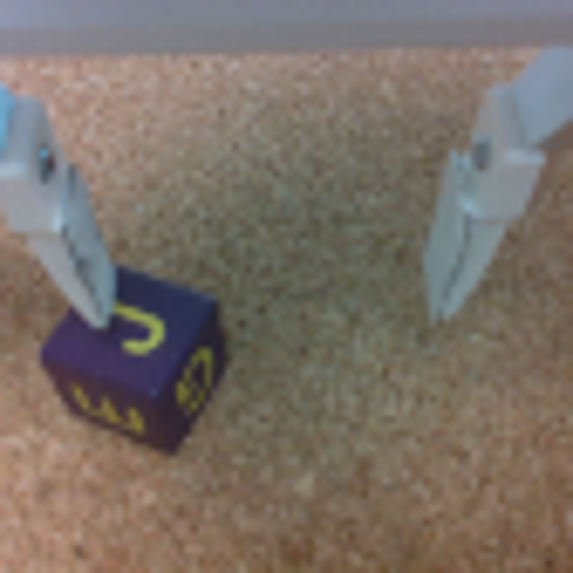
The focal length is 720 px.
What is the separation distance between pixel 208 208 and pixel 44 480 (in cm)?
11.0

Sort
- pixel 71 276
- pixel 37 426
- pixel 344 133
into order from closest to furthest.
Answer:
pixel 71 276 → pixel 37 426 → pixel 344 133

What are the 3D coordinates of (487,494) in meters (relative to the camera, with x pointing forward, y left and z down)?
(0.195, -0.052, 0.056)

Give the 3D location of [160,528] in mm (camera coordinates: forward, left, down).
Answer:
(192, 35, 64)

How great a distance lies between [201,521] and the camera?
193mm

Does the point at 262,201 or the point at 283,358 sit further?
the point at 262,201

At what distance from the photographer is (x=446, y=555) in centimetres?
18.6

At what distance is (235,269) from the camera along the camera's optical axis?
0.803 ft

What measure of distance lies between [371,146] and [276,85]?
0.05 meters

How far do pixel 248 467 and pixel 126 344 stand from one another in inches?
1.96

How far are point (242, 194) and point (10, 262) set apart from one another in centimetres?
8.5

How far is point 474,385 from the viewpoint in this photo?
215 millimetres

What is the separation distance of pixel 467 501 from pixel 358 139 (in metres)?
0.15

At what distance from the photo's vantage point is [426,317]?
0.756 feet

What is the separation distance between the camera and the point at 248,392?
0.709 ft

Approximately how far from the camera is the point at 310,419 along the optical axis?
0.21 meters

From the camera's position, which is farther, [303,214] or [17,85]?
[17,85]

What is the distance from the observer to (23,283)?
0.801 ft

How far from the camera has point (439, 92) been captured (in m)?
0.30

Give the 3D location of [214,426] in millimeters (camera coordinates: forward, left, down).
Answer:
(210, 23, 41)

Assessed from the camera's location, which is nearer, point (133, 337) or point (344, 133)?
point (133, 337)

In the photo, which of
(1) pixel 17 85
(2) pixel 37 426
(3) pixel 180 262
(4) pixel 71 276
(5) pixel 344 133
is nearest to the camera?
(4) pixel 71 276

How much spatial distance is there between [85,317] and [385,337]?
9.2 cm
